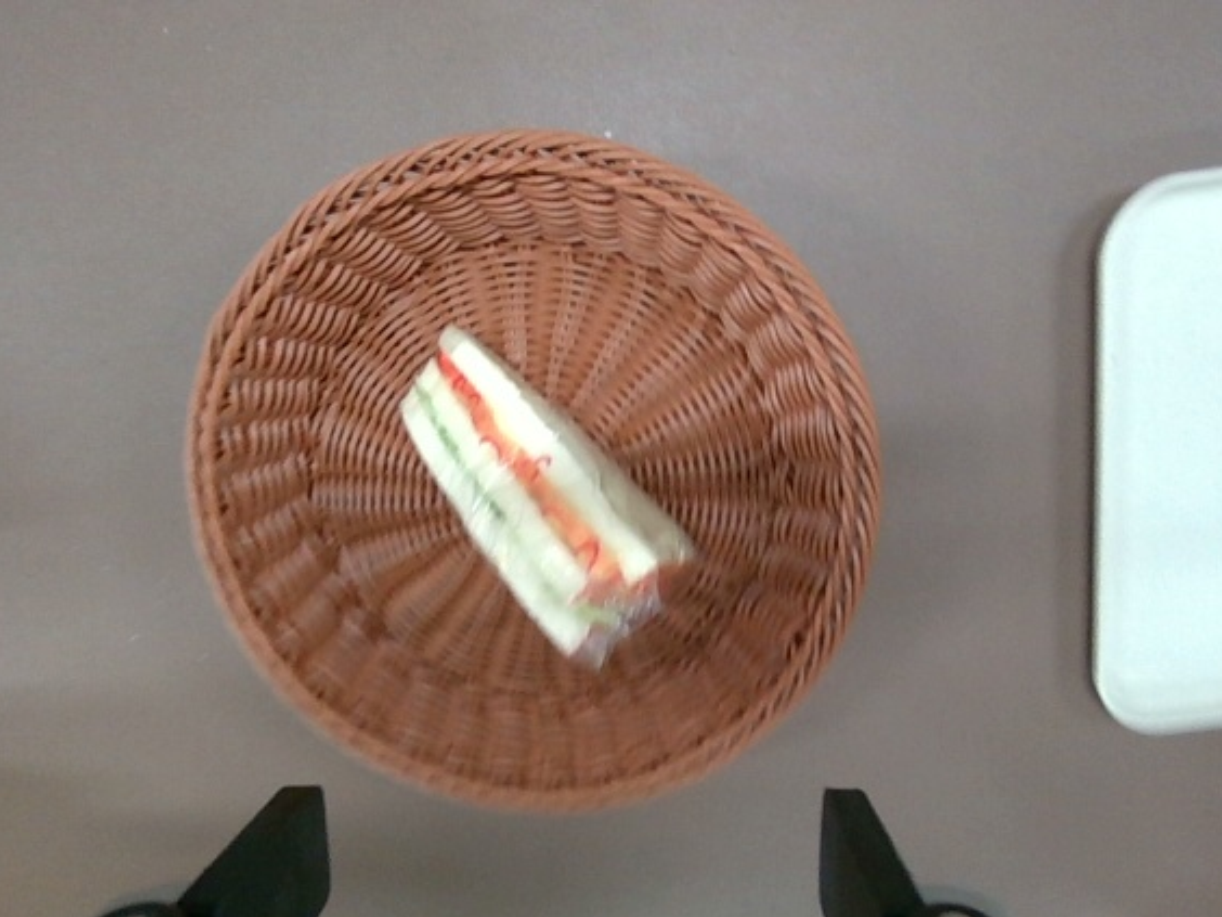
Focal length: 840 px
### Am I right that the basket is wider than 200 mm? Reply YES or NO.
YES

